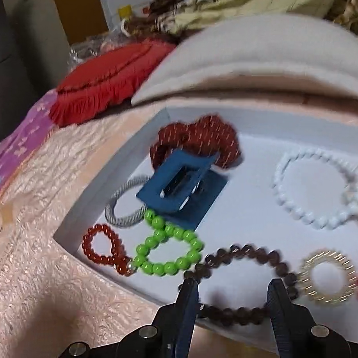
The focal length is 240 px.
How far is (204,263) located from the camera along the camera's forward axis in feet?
0.514

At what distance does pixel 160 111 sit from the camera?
0.956ft

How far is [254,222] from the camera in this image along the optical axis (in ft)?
0.573

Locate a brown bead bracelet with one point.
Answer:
(248, 253)

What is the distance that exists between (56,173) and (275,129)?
30.2 centimetres

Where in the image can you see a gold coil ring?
(327,275)

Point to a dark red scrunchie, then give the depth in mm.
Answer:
(198, 139), 225 mm

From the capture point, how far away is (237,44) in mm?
298

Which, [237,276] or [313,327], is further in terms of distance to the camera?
[237,276]

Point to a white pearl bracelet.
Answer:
(312,193)

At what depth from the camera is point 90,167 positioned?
0.304m

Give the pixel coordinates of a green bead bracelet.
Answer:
[168, 248]

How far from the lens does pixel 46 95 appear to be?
754 mm

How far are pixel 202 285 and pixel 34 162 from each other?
15.99 inches

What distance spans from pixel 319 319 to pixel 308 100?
291mm

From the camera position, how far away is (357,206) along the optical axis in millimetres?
137

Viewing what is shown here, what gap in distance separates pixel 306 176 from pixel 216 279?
0.122 metres

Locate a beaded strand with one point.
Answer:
(235, 316)

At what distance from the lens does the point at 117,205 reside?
0.771 feet

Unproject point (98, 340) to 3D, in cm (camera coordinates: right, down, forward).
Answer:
(-6.6, 11.2, 14.1)

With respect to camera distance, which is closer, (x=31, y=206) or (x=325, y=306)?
(x=325, y=306)

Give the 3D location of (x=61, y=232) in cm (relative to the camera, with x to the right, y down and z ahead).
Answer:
(-10.7, 4.2, 19.5)

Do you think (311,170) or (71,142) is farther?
(71,142)
